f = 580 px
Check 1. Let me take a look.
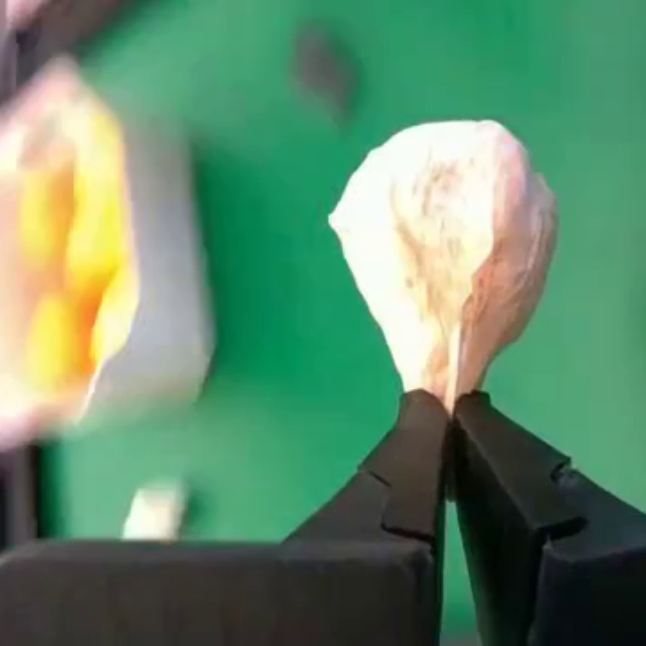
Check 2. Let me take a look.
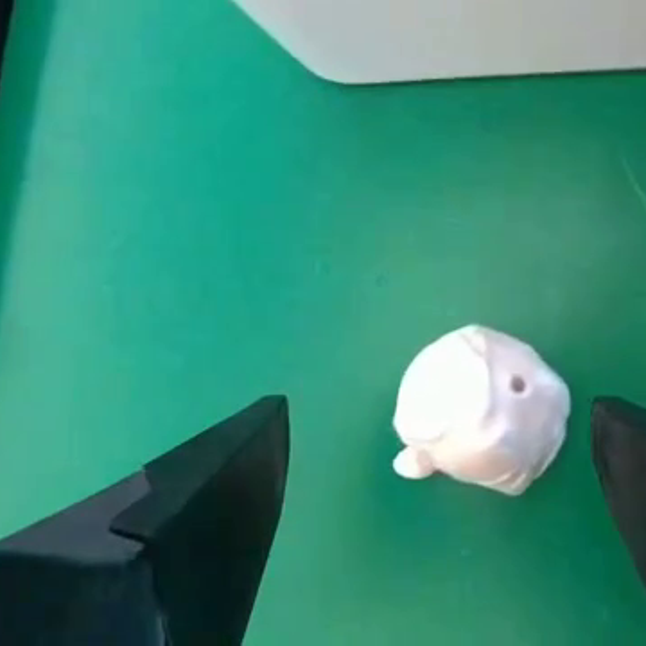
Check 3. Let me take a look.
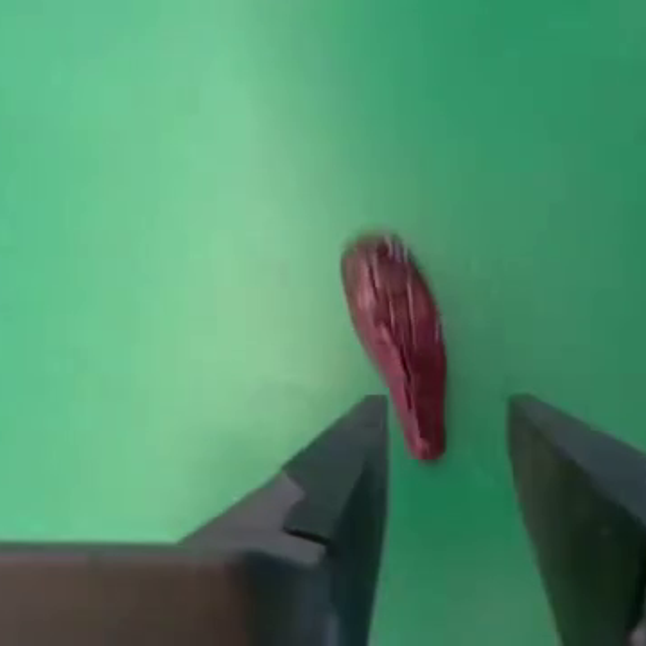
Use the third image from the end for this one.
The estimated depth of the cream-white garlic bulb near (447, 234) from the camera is 106mm.
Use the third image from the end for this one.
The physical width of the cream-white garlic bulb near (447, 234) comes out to 41mm.
